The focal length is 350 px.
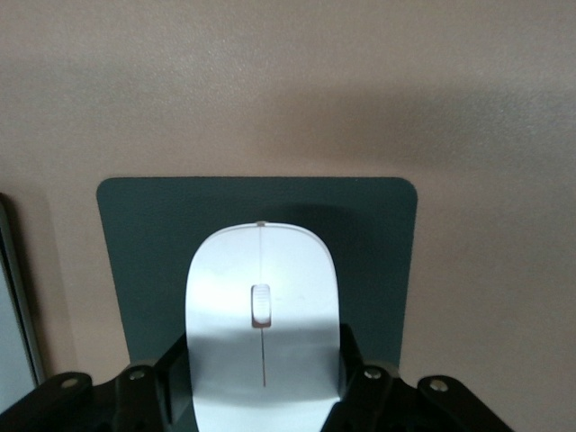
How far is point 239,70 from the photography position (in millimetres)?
158

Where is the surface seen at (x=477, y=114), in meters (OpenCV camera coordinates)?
(0.085, -0.048, 0.157)

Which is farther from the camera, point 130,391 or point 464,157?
point 464,157

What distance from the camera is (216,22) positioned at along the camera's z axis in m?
0.153

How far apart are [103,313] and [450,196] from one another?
0.204 meters

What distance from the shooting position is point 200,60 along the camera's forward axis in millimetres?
158

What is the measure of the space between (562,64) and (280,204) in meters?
0.138

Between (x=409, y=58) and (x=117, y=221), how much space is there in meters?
0.165

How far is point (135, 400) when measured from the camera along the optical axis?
0.313 ft

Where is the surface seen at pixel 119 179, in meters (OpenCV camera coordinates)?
(-0.088, -0.021, 0.178)

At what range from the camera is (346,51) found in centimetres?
15.3

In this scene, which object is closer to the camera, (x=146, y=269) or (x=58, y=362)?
(x=146, y=269)

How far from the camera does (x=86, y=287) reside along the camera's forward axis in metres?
0.202

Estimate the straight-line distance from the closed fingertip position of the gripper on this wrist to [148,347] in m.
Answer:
0.092

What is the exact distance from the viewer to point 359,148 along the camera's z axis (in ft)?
0.544

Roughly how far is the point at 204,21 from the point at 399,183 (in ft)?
0.379

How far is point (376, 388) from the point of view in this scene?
0.106 metres

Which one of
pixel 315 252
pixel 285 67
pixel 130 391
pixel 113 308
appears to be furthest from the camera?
pixel 113 308

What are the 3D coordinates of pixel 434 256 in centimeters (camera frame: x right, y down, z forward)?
(7.4, 1.9, 18.0)

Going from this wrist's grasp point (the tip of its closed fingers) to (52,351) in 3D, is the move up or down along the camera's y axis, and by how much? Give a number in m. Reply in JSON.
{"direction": "down", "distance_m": 0.021}

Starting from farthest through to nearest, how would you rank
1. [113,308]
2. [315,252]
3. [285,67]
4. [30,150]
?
[113,308] > [30,150] > [285,67] > [315,252]

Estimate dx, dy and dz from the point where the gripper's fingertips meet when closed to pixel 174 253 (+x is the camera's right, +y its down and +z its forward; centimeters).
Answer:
(-5.3, -4.4, 2.6)

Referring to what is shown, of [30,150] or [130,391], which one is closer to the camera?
[130,391]

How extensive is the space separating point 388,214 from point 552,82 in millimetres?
90

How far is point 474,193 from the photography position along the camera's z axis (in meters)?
0.169

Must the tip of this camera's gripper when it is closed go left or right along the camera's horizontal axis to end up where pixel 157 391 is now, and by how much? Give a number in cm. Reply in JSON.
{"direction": "left", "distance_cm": 3.0}
